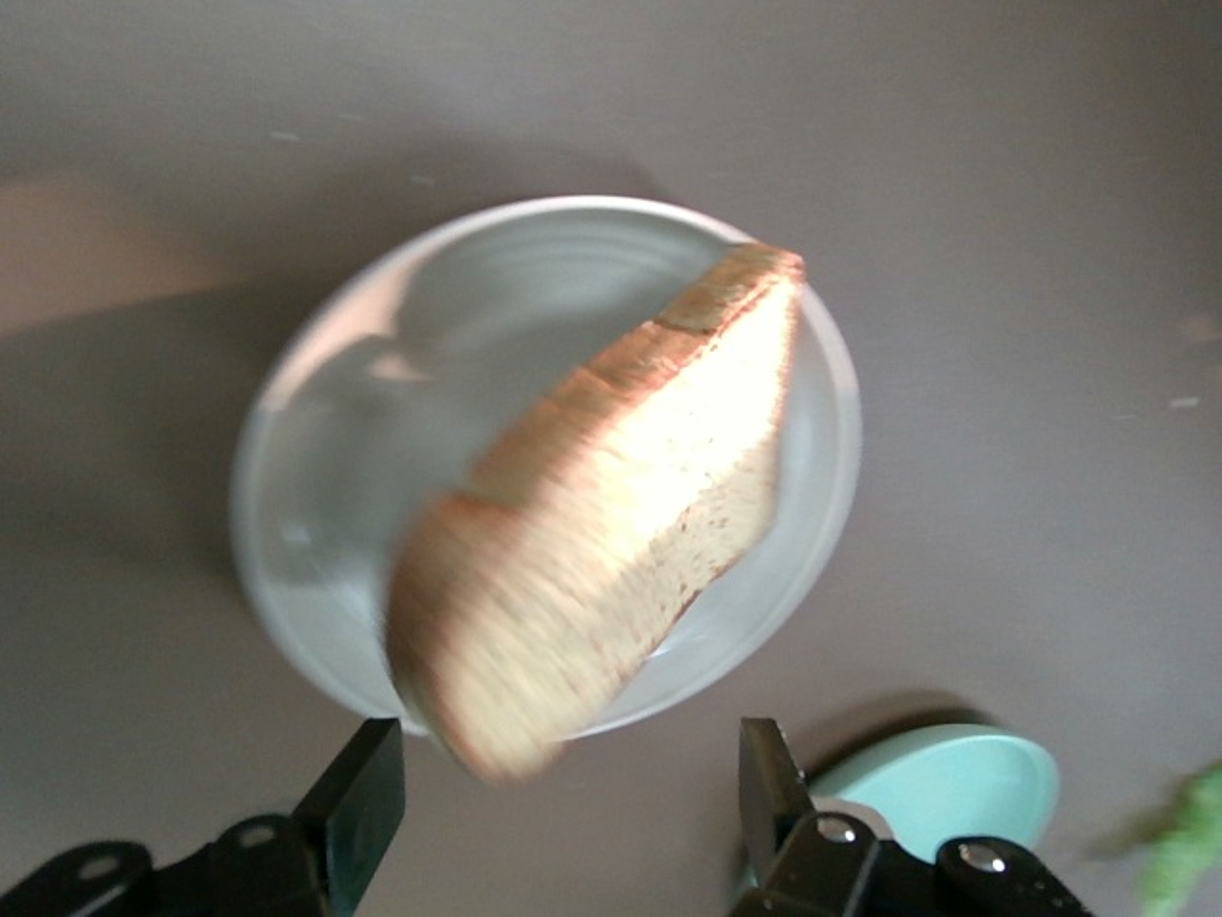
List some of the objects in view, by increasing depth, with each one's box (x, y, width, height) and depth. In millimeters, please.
- bread slice: [386, 243, 418, 538], 158 mm
- white plate: [233, 197, 628, 535], 222 mm

